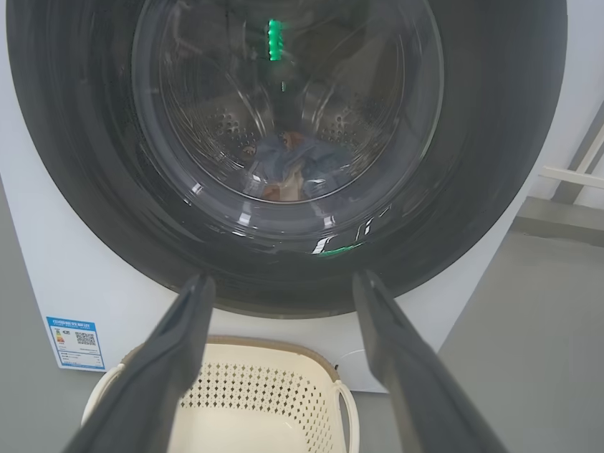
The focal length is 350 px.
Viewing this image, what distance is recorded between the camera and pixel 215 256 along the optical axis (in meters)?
0.388

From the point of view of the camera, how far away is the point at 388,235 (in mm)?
382

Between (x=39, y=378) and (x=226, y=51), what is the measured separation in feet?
1.790

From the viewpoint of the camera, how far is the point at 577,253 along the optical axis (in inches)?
50.58

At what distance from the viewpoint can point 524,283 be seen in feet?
3.355

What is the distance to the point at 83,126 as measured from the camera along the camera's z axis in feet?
1.012

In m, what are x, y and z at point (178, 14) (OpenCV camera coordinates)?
(-0.112, -0.192, 0.304)

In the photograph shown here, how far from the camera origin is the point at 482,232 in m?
0.363

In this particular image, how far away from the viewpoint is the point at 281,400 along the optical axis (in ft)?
1.722

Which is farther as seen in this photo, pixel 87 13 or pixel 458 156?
pixel 458 156

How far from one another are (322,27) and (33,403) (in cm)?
61.7

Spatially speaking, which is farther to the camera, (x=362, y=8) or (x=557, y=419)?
(x=557, y=419)

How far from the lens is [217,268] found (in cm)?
39.0

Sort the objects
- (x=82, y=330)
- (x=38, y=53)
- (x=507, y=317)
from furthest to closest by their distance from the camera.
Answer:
(x=507, y=317)
(x=82, y=330)
(x=38, y=53)

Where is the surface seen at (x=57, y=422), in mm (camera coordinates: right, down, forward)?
(-338, 272, 464)

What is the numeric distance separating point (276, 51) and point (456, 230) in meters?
0.257

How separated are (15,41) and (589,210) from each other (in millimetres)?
1914

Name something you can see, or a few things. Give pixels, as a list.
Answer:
- clothes (286,167)
